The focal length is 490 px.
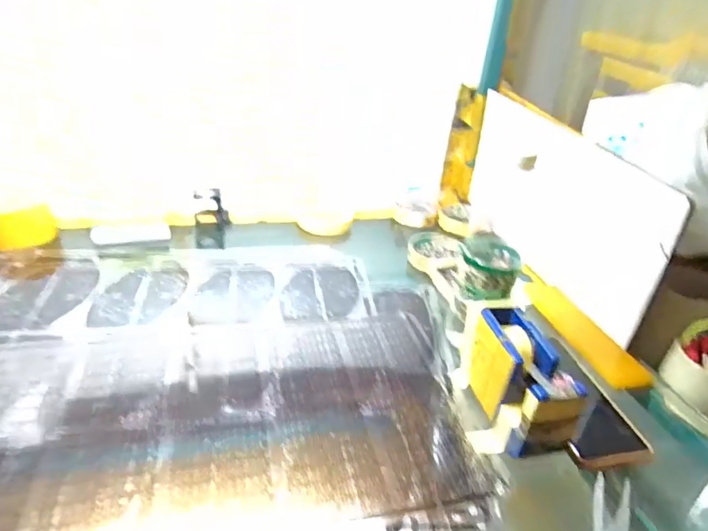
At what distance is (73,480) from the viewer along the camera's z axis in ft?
1.22

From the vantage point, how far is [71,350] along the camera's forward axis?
489 millimetres

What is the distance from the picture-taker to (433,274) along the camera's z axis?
684mm

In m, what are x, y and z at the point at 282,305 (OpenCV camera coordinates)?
(-0.087, 0.049, 0.600)

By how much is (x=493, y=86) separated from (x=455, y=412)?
0.59m

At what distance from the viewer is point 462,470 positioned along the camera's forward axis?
1.334 ft

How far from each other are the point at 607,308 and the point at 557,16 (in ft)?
2.00

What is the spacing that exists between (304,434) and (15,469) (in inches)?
8.70

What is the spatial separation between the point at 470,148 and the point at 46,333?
715 millimetres

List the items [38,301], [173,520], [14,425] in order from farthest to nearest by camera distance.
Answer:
1. [38,301]
2. [14,425]
3. [173,520]

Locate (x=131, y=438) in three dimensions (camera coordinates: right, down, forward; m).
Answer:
(-0.185, 0.144, 0.408)

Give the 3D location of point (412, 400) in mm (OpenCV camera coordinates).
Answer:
(56, 131, 476)

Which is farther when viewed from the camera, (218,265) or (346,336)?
(218,265)

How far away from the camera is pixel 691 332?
0.53m

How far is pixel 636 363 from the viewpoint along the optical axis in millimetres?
558

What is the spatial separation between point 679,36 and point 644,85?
0.233 ft

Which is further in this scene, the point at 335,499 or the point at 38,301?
the point at 38,301

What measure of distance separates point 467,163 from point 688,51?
359 mm

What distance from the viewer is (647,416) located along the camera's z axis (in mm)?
542

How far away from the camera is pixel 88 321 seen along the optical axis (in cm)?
53.4

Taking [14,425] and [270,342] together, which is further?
[270,342]

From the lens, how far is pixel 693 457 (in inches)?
19.69

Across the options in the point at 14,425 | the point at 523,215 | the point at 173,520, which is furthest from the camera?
the point at 523,215
